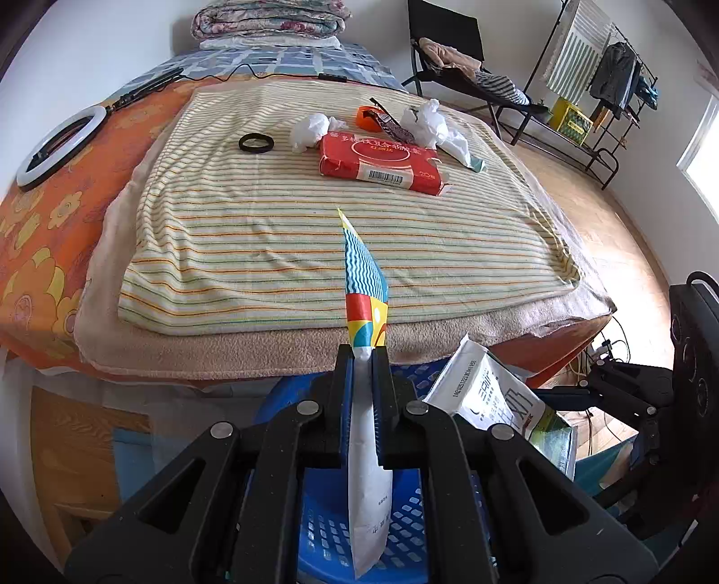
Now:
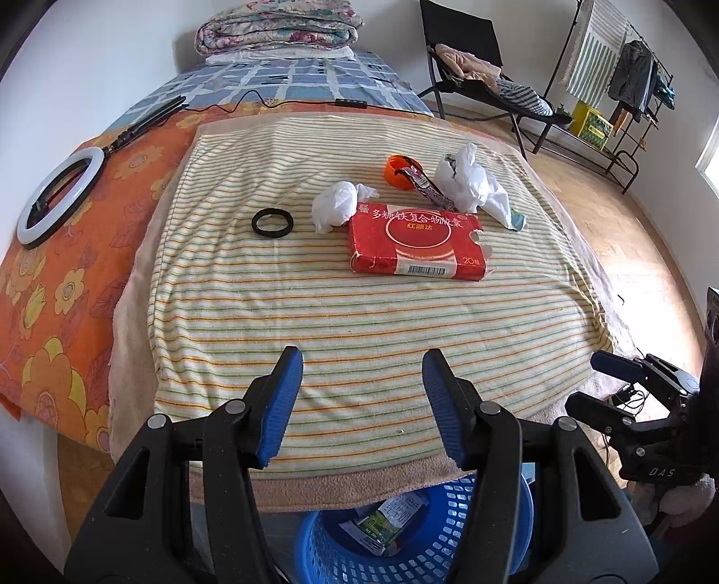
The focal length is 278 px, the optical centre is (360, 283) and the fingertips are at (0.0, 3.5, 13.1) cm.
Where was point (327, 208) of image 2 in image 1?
[303, 130]
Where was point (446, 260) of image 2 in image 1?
[404, 170]
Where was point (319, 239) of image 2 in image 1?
[295, 156]
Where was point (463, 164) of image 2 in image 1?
[424, 111]
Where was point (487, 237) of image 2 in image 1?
[446, 170]
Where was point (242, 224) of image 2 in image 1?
[230, 145]
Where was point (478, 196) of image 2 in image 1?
[436, 133]
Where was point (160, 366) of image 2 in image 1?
[142, 237]
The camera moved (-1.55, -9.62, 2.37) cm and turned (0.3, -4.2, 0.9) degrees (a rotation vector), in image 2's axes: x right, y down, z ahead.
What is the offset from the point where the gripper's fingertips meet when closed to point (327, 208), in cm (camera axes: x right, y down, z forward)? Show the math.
In image 1: (303, 130)
Lens distortion: too large to triangulate
Depth by eye ≈ 24.2 cm
Right of the camera ≈ -3.0 cm
Down from the camera ≈ -6.7 cm
From the fingertips = (right, down, depth) - fingertips = (-3.0, -6.7, 24.2) - (0.0, 3.5, 13.1) = (-3.0, -10.2, 11.1) cm
Between the fingers? no
